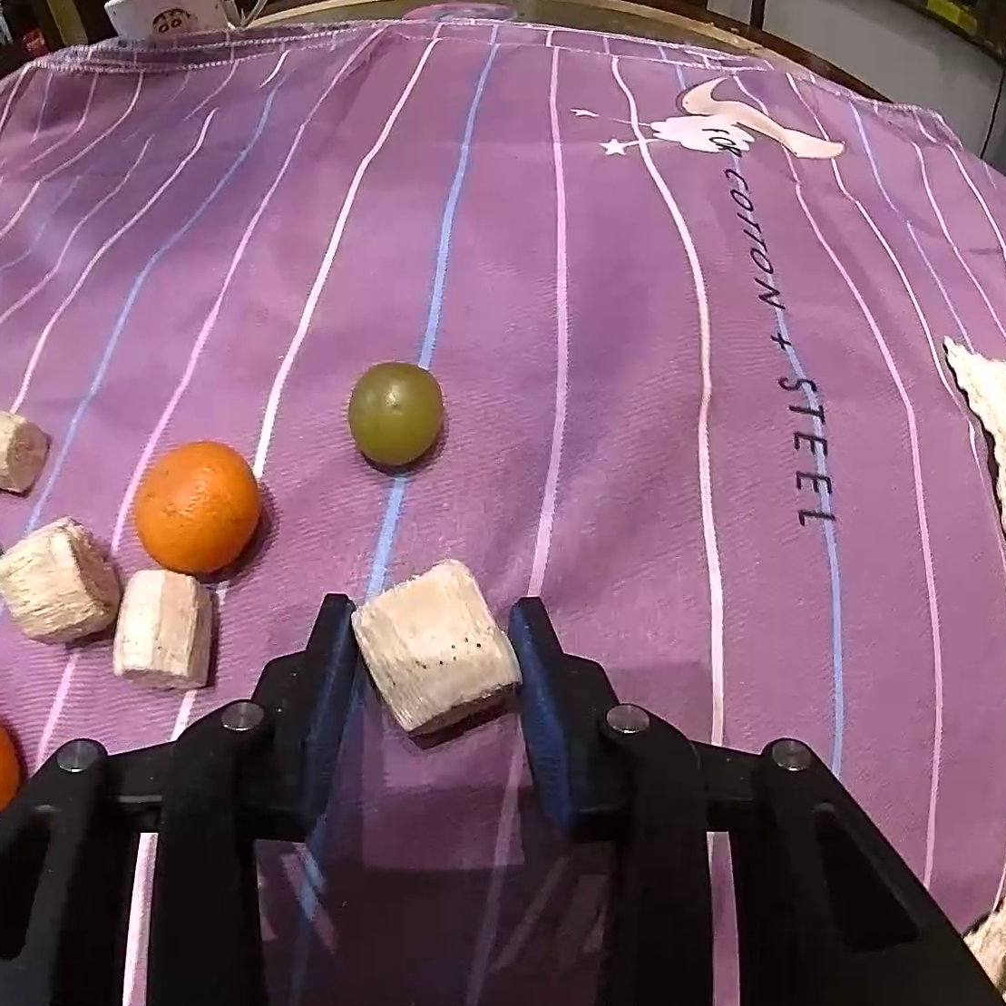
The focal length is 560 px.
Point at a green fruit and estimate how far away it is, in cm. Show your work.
Pixel: (396, 415)
Opposite edges: (395, 362), (395, 473)
Apparent span = 473 - 362 = 111 px
Real span ~ 2.9 cm
Distance from the camera = focal length * real span / apparent span = 560 * 2.9 / 111 = 14.6 cm
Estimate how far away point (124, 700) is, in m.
0.13
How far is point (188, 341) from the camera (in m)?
0.19
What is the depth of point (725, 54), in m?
0.31
